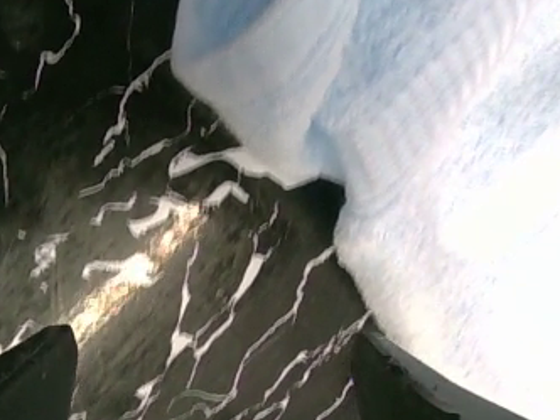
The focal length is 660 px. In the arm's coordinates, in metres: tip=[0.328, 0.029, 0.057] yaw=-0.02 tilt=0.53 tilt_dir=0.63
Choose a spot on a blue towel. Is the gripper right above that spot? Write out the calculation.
Blue towel: at (479, 41)
Where the gripper would land: (140, 249)
Gap right in the image ≈ 0.081 m
Gap up in the image ≈ 0.058 m
Image right, in the arm's axes = (cos(yaw), sin(yaw)) = (cos(-0.02), sin(-0.02)) = (1.000, -0.020)
Image up, in the arm's axes = (-sin(yaw), cos(yaw)) = (0.020, 1.000)
Move = gap right × image right + gap up × image up = 0.081 × (1.000, -0.020) + 0.058 × (0.020, 1.000) = (0.082, 0.056) m
Goal = tip + move = (0.328, 0.029) + (0.082, 0.056) = (0.410, 0.085) m
Length of the move = √(0.082² + 0.056²) = 0.099 m
Lined up (within 0.02 m)? 0.099 ≥ 0.02, so no
